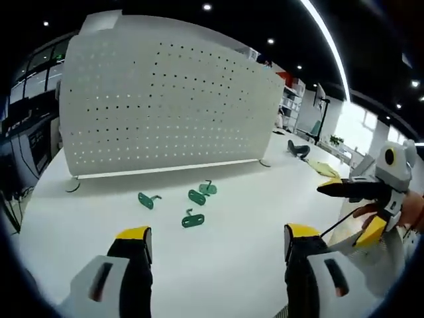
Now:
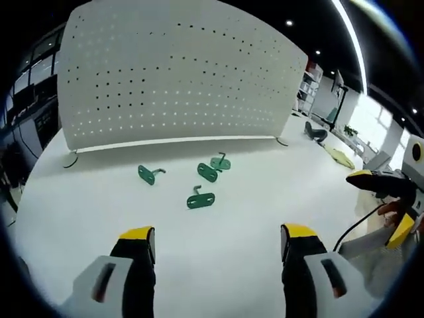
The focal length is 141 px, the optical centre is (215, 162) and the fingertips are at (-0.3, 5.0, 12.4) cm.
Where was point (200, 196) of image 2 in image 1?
[192, 217]
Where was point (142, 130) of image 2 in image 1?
[138, 161]
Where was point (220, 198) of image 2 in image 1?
[210, 219]
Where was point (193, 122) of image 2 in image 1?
[182, 153]
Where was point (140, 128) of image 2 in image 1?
[136, 159]
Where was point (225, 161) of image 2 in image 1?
[212, 186]
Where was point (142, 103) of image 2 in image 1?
[137, 137]
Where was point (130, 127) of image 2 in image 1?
[128, 158]
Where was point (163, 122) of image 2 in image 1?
[156, 154]
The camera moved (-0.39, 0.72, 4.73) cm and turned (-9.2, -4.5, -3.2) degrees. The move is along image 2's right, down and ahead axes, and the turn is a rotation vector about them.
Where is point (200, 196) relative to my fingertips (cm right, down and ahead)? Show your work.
Match in image 1: (192, 217)
Lens distortion: small
With the camera's turn undone = (192, 217) rotated by (9.2, 4.5, 3.2) degrees = (202, 191)
Parallax in y = 191 - 196 = -5 px, too small to triangulate
Estimated depth ~ 20.3 cm
Right of the camera ~ -2.3 cm
Down from the camera ~ 5.1 cm
From the fingertips = (right, down, depth) - fingertips = (-2.3, 5.1, 20.3) - (-0.3, 5.0, 12.4) = (-2.0, 0.1, 7.9) cm
If I closed now, would that point be between the fingertips? no
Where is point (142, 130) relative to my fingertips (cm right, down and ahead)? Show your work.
Match in image 1: (138, 161)
Lens distortion: too large to triangulate
Estimated depth ~ 28.7 cm
Right of the camera ~ -16.7 cm
Down from the camera ~ -7.2 cm
From the fingertips = (right, down, depth) - fingertips = (-16.7, -7.2, 28.7) - (-0.3, 5.0, 12.4) = (-16.4, -12.2, 16.3) cm
If I closed now, would that point be between the fingertips? no
